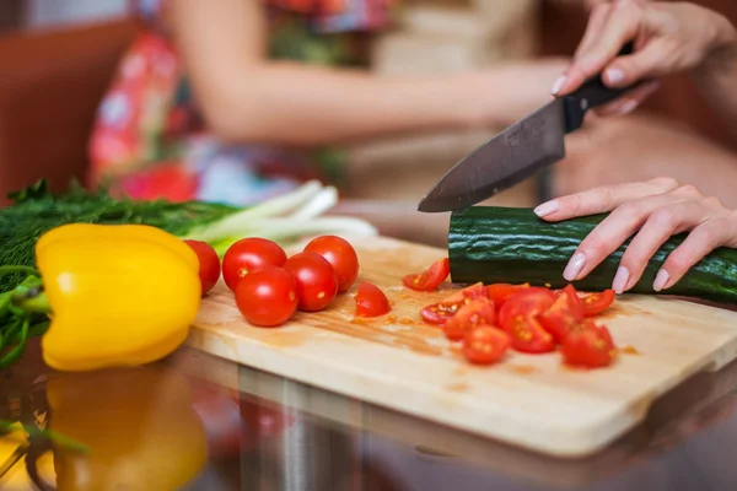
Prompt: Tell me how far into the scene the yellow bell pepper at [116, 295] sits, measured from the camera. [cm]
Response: 72 centimetres.

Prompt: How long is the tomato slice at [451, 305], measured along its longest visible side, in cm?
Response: 4 centimetres.

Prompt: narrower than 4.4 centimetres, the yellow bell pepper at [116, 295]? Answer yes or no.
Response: No.

